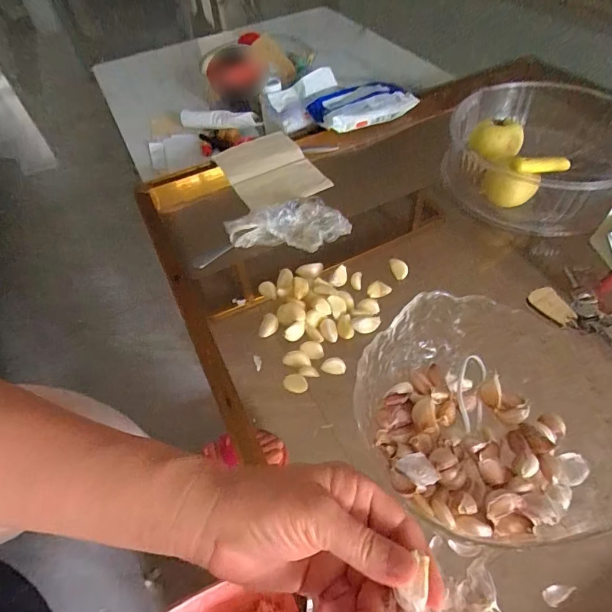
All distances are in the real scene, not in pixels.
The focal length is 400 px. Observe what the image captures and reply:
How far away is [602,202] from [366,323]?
0.309 metres

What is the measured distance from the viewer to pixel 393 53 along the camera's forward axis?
1025 mm

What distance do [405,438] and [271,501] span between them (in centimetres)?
15.7

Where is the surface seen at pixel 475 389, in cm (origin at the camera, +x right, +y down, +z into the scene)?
(15.3, 7.5, 36.5)

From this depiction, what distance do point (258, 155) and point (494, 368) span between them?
17.89 inches

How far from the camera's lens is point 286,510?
0.212 meters

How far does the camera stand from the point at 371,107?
2.186 ft

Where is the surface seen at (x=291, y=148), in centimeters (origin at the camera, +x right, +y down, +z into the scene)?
(-2.3, -24.6, 63.1)

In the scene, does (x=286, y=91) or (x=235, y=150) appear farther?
(x=286, y=91)

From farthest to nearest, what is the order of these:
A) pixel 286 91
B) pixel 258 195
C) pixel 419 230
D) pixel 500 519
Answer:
pixel 419 230 → pixel 286 91 → pixel 258 195 → pixel 500 519

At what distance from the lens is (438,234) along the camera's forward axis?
3.399 ft

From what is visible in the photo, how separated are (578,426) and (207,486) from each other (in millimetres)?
295

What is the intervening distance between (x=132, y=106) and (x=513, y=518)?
49.40 inches

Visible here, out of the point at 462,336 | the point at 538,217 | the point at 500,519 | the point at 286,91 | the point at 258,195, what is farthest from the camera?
the point at 286,91

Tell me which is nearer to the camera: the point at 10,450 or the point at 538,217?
the point at 10,450

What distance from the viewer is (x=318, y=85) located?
2.402ft

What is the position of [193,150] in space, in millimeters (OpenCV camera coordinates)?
(-216, -300, 782)

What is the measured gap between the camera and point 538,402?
35.5 centimetres

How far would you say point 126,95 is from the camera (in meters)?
1.106

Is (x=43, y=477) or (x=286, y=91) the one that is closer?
(x=43, y=477)

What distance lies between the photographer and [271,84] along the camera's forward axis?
74.0cm

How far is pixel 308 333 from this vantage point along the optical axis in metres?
0.424

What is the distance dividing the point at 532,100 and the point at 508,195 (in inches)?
8.59
